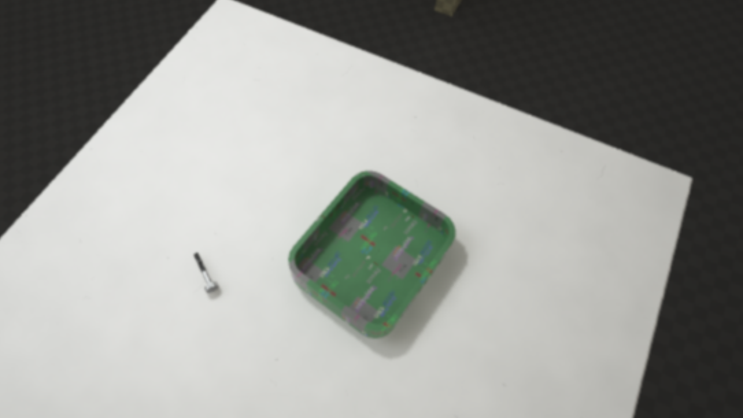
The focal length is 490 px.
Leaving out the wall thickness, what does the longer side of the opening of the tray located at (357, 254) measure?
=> 0.110m
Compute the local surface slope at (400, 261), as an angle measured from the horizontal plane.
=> 0°
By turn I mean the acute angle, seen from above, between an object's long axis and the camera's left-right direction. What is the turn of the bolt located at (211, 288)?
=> 58°
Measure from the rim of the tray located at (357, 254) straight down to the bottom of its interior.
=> 0.022m
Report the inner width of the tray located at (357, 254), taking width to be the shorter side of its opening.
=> 0.093m
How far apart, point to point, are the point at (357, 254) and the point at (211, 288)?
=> 0.126m
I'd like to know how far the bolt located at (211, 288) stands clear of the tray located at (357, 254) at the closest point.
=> 0.061m
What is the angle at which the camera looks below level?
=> 63°
